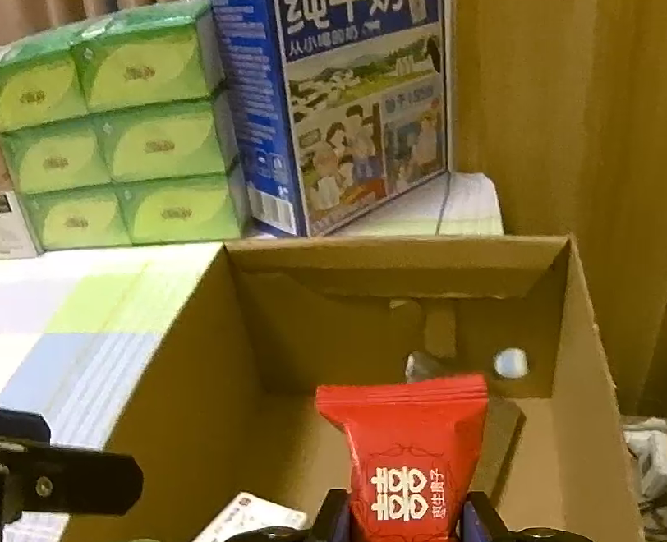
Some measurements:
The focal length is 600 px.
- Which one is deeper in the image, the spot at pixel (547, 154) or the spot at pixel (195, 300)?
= spot at pixel (547, 154)
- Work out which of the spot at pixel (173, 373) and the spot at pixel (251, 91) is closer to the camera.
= spot at pixel (173, 373)
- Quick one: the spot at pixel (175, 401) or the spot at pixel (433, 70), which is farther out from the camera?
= spot at pixel (433, 70)
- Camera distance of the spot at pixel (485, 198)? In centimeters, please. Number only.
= 63.5
